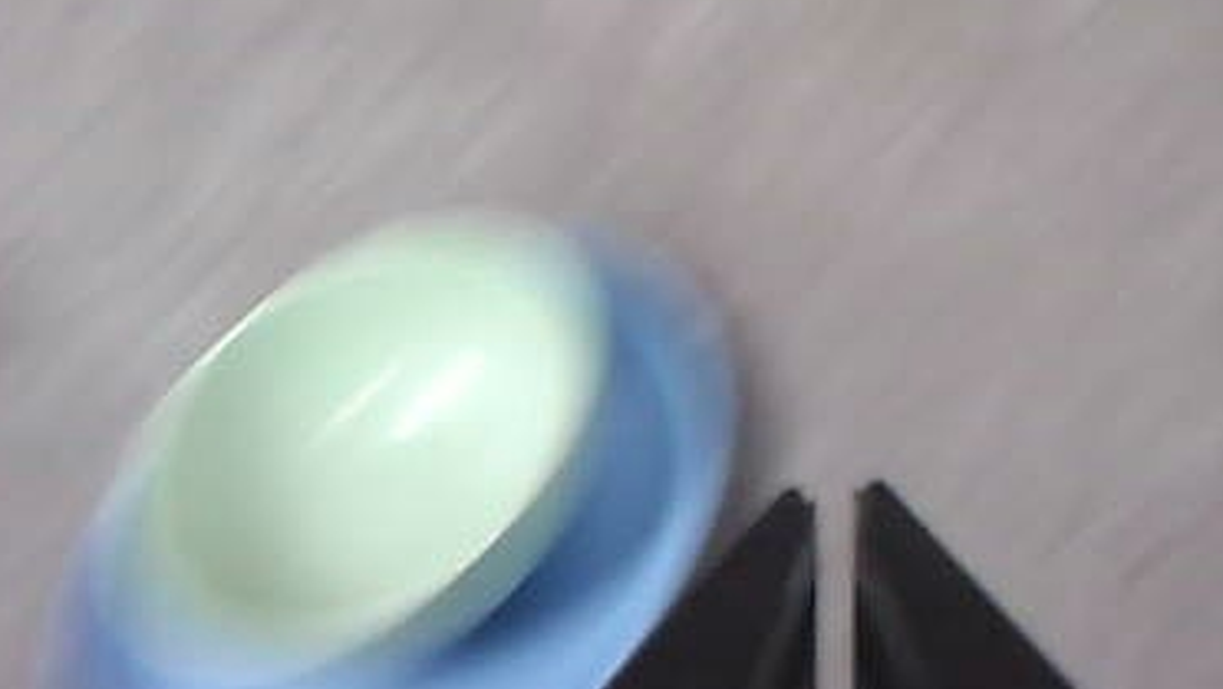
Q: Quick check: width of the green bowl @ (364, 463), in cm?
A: That'd be about 13.7 cm.
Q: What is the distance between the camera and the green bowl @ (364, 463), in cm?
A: That's 47.6 cm.
